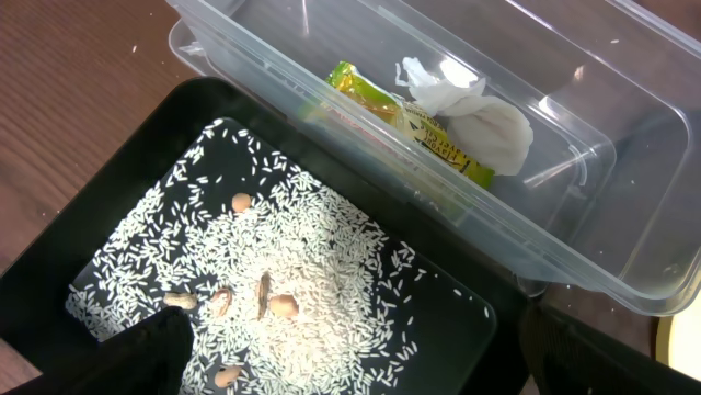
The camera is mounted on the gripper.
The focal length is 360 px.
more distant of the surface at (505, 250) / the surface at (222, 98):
the surface at (222, 98)
